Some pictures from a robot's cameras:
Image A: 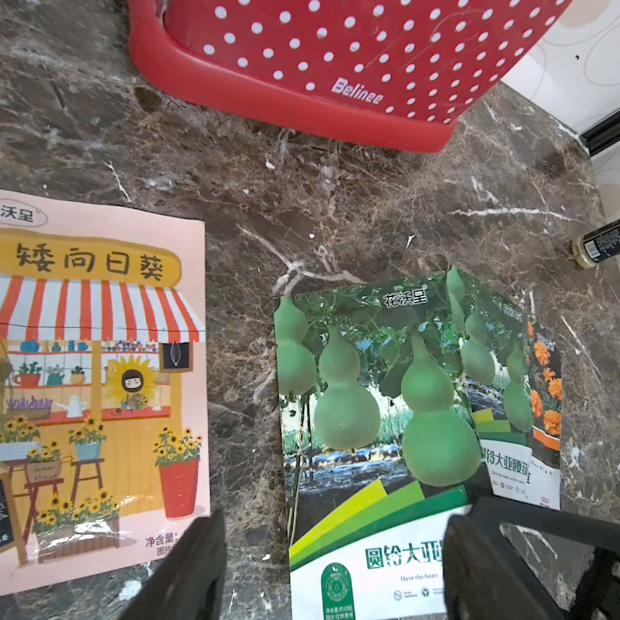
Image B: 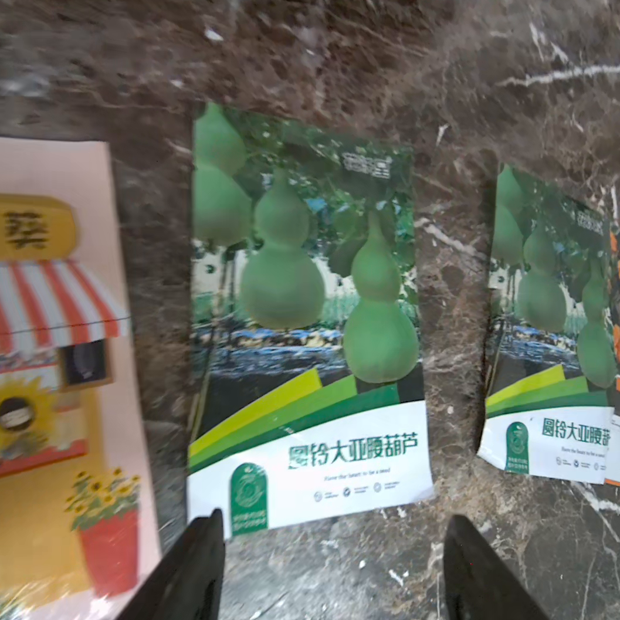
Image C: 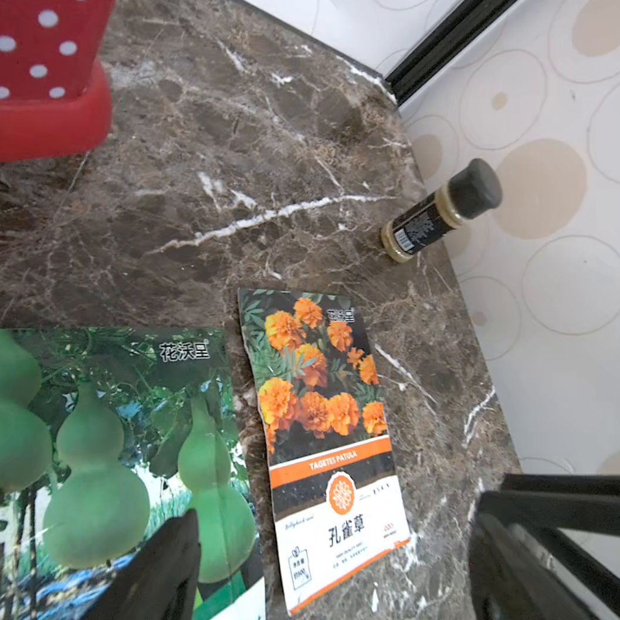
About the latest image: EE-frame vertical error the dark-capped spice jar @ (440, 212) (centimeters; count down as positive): -1.1
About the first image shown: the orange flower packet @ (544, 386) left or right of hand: right
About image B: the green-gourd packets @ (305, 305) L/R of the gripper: left
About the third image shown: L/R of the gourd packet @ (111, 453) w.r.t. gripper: left
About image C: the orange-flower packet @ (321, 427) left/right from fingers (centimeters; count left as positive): 0.4
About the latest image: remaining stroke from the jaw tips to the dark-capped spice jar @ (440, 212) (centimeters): 27.1
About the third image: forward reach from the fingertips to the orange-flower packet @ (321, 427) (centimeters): 14.2
